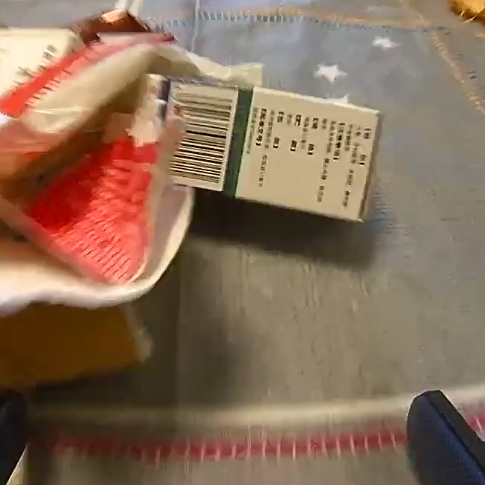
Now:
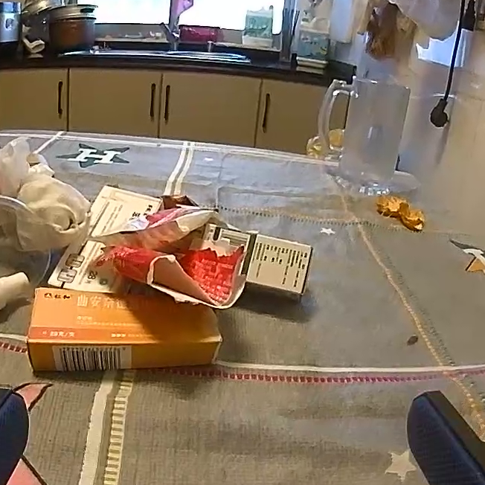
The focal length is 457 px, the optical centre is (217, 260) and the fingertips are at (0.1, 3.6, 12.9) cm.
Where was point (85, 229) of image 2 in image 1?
out of view
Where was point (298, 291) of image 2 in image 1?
[352, 214]
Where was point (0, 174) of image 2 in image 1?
out of view
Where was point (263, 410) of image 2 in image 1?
out of view
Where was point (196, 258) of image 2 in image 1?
[106, 162]
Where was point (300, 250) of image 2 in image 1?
[352, 121]
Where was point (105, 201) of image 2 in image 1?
out of view
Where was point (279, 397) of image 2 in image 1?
out of view
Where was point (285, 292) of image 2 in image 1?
[324, 216]
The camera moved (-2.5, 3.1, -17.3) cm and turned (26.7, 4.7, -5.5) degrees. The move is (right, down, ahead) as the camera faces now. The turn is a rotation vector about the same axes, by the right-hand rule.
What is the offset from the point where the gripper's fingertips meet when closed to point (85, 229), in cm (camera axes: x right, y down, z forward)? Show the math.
Same point in image 1: out of view, so can't triangulate
Estimated depth ≈ 31.7 cm
Right of the camera ≈ -9.5 cm
Down from the camera ≈ -2.2 cm
Offset = (right, down, depth) − fingertips = (-9.5, -2.2, 31.7) − (0.1, 3.6, 12.9) = (-9.6, -5.8, 18.8) cm
Is that point where the fingertips would close? no
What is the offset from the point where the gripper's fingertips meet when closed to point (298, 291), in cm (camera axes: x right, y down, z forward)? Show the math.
Same point in image 1: (352, 214)
Lens distortion: small
Without the rotation = (352, 214) rotated by (-26.7, -4.7, 5.5) degrees = (313, 446)
Parallax in y = 446 − 291 = 155 px
Pixels from centre = 446 − 260 = 186 px
Depth = (focal length × move down − pixels from centre × move ahead) / parallax = (457 × 3.1 − 186 × (-17.3)) / 155 = (1416.7 − (-3217.8)) / 155 = 4634.5 / 155 = 29.9 cm
Right of the camera = (x − centre x) × depth / focal length = (298 − 217) × 29.9 / 457 = 5.3 cm
Down from the camera = (y − centre y) × depth / focal length = (291 − 260) × 29.9 / 457 = 2.0 cm
Offset = (right, down, depth) − fingertips = (5.3, 2.0, 29.9) − (0.1, 3.6, 12.9) = (5.2, -1.6, 17.0) cm
Is that point where the fingertips would close? no
